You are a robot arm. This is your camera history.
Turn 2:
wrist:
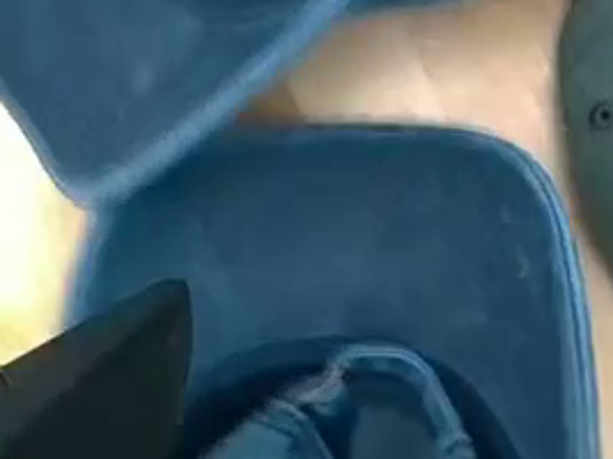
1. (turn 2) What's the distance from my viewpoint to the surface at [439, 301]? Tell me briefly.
24.0 cm or so.
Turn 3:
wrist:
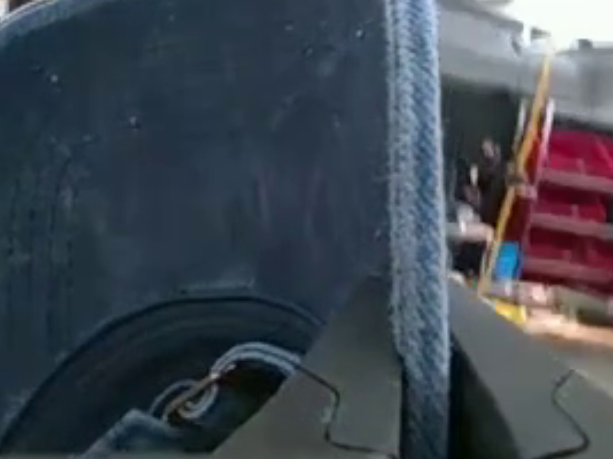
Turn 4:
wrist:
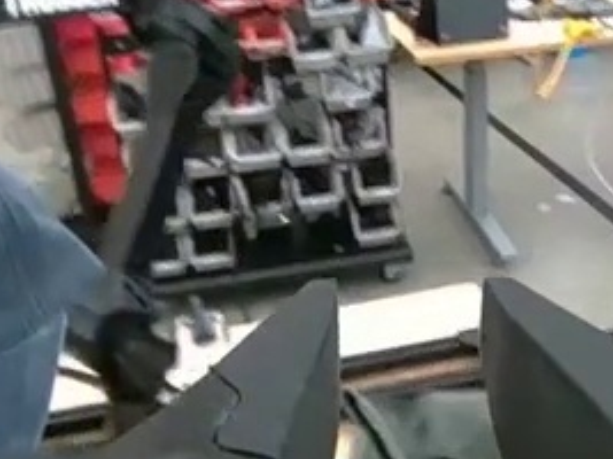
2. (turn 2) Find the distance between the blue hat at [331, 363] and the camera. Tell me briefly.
I'd estimate 24.2 cm.
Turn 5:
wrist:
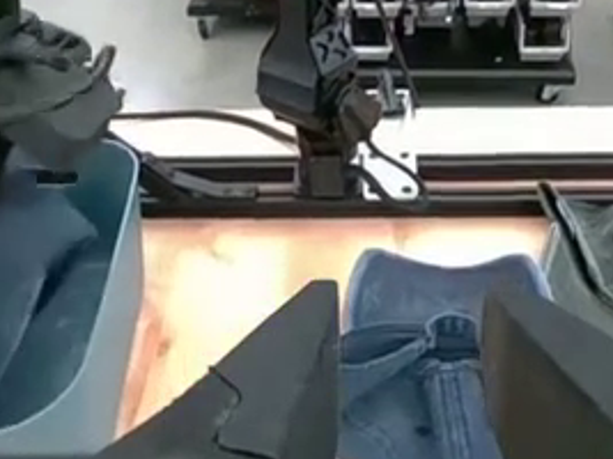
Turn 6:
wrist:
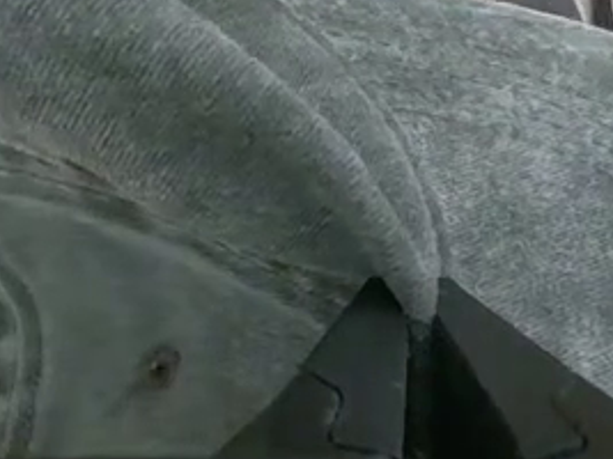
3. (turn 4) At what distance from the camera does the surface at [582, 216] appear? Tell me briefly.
That's 285.9 cm.
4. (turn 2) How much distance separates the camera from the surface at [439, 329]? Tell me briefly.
About 23.9 cm.
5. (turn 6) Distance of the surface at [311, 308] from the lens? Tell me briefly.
Estimated at 11.7 cm.
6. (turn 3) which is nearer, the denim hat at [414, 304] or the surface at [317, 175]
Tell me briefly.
It looks like the denim hat at [414, 304] is nearer.
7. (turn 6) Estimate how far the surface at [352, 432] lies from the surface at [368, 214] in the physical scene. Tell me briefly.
About 4.8 cm apart.
